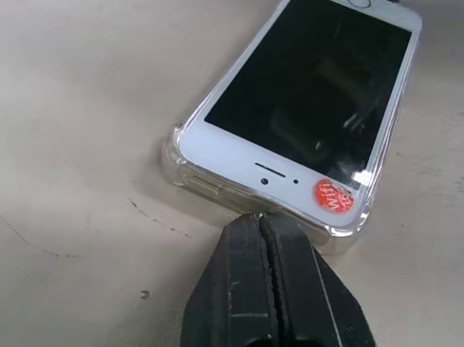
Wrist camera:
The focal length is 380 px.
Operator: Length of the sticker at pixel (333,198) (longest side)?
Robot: 1.2 cm.
